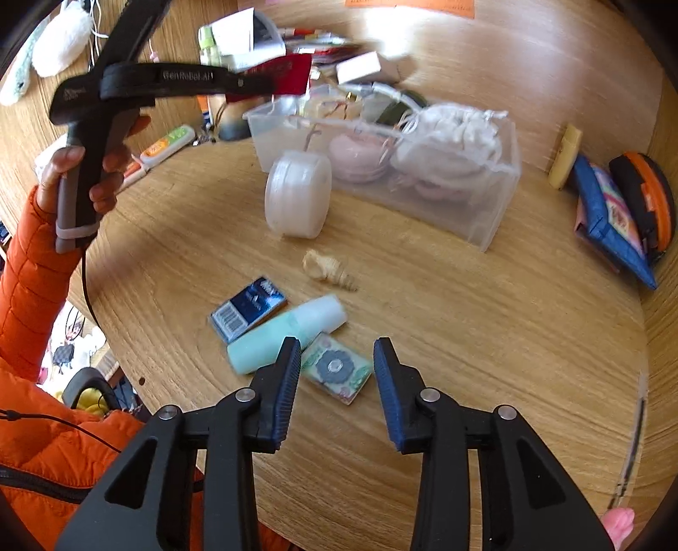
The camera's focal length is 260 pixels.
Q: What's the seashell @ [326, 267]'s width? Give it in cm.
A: I'd estimate 2 centimetres.
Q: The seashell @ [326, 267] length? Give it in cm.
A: Looks like 4 centimetres.
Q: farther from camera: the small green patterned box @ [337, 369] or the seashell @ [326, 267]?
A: The seashell, it's more distant.
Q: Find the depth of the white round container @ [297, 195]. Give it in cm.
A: Roughly 15 centimetres from the viewpoint.
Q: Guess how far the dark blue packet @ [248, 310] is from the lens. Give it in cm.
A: 16 centimetres.
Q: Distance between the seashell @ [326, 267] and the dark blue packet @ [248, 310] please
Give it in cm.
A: The distance is about 6 centimetres.
